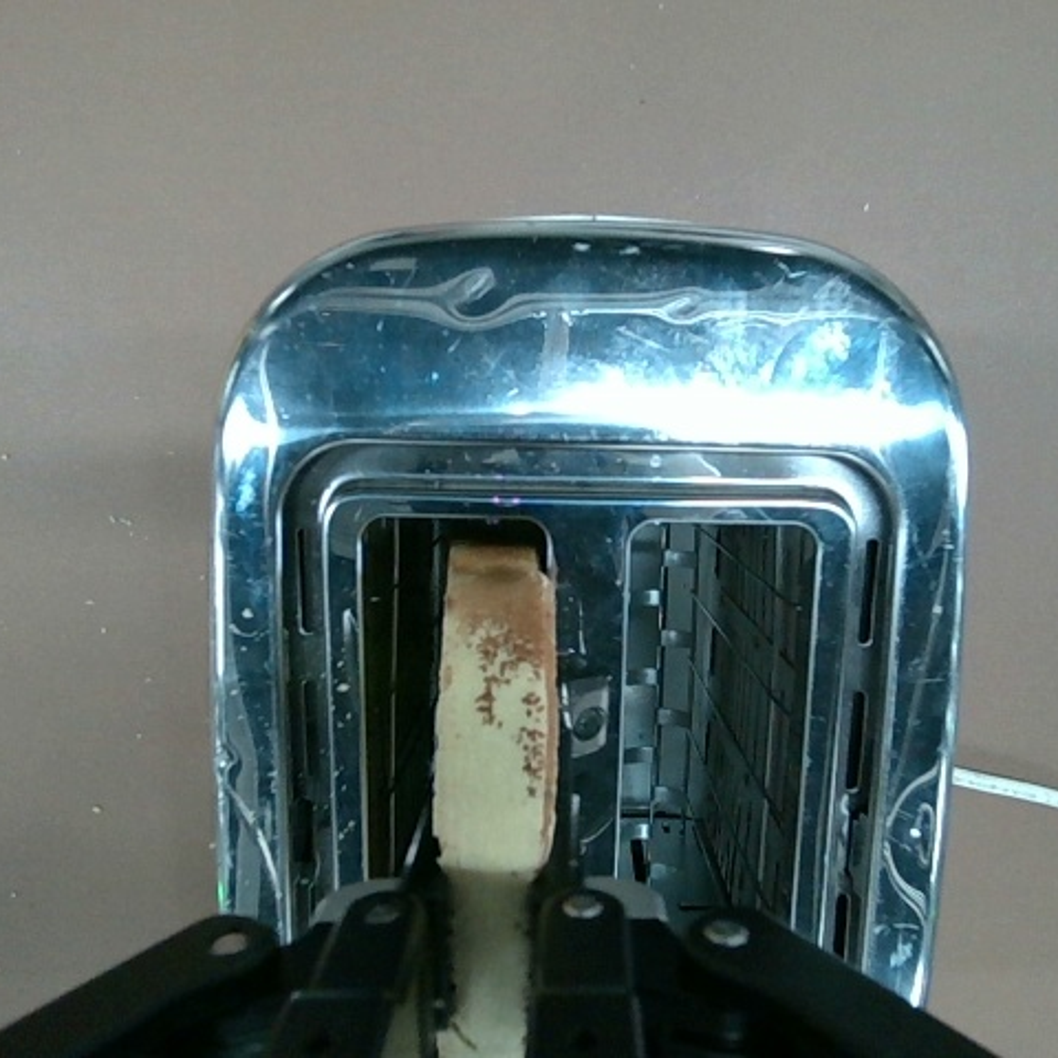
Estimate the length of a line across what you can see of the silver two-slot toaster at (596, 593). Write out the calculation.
Actual size: about 14.9 cm
Opposite edges: (216, 556), (960, 629)
Size in the image = sqrt((960 - 216)^2 + (629 - 556)^2) = 748 px
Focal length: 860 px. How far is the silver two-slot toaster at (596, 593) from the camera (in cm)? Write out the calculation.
Depth = focal length * actual size / size in the image = 860 * 14.9 / 748 = 17.1 cm
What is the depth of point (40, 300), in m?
0.34
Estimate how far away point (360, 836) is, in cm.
17.8
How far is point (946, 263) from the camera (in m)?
0.33
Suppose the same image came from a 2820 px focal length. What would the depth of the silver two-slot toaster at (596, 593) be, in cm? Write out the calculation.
Depth = focal length * actual size / size in the image = 2820 * 14.9 / 748 = 56.2 cm
